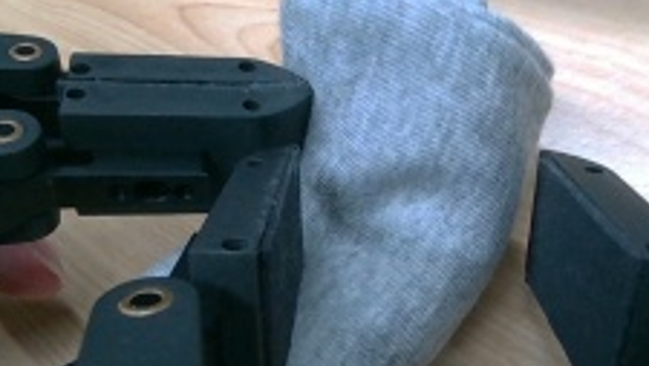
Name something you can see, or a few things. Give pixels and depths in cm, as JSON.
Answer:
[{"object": "grey cloth", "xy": [411, 191], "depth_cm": 8.8}]

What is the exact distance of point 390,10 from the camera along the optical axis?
0.283 feet

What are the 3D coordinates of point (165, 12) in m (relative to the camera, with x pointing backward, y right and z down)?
(-0.205, -0.051, -0.055)

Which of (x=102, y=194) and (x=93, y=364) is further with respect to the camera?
(x=102, y=194)

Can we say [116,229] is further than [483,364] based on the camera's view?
Yes

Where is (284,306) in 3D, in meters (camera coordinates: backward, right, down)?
(-0.078, -0.005, 0.015)

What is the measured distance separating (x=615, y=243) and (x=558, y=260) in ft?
0.05

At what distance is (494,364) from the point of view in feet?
0.35

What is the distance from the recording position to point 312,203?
0.10m

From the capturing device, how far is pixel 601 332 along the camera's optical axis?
0.232 feet

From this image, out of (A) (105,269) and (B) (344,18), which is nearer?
(B) (344,18)

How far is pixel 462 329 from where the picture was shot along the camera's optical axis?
0.364 ft

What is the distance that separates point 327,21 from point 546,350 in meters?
0.07

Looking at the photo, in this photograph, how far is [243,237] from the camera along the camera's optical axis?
0.223 ft

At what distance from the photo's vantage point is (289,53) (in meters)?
0.10

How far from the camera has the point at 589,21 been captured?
0.13m

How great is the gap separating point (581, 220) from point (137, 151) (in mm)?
68
